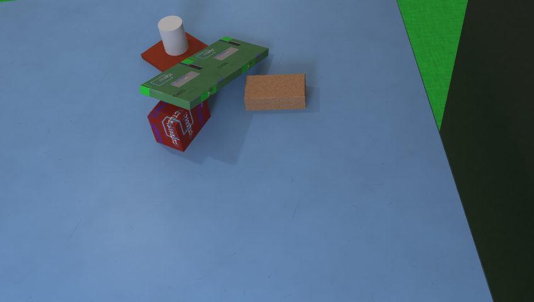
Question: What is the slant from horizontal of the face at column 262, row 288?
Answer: around 0 deg

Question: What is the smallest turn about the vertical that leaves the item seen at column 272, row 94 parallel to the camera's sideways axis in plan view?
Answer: around 3 deg

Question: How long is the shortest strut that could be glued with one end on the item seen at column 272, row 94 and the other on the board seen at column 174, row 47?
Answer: around 11.3 centimeters

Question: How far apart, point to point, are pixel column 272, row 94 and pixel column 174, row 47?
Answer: around 20.0 centimeters

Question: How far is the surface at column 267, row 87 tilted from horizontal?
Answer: around 0 deg

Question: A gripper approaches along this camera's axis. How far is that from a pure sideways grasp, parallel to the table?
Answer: around 51 deg

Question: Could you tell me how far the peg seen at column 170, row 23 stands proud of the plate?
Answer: around 5.1 centimeters

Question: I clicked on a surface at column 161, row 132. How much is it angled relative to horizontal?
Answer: around 90 deg

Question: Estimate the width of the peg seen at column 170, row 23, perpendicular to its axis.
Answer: around 4.0 centimeters

